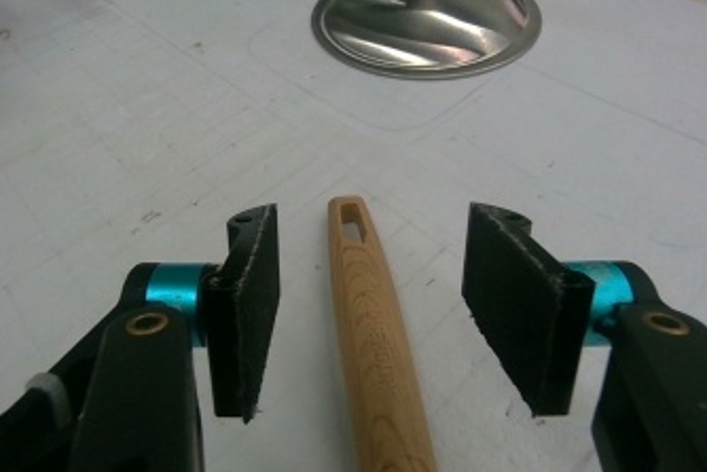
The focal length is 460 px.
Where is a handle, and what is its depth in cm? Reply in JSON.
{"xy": [369, 329], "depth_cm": 15.3}
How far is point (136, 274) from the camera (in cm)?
8.2
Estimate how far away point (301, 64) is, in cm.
27.7
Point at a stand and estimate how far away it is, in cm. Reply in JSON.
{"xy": [428, 20], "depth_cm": 28.0}
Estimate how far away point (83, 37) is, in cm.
32.1
